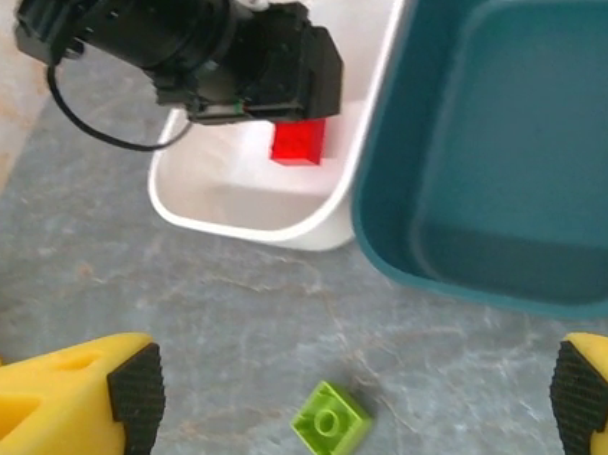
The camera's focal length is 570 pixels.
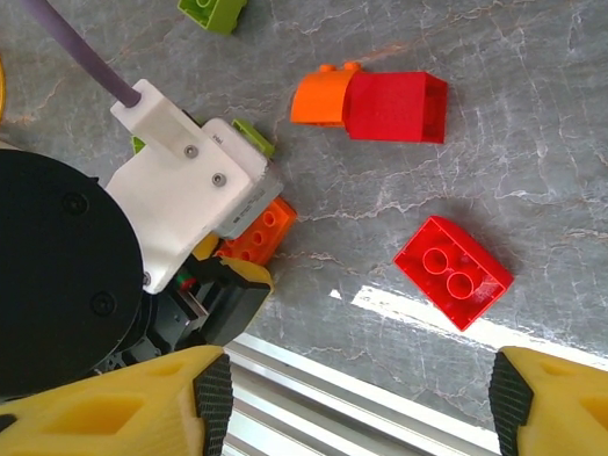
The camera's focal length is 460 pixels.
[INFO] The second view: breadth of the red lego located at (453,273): 0.047 m
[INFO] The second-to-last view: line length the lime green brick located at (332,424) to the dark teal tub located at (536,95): 0.237 m
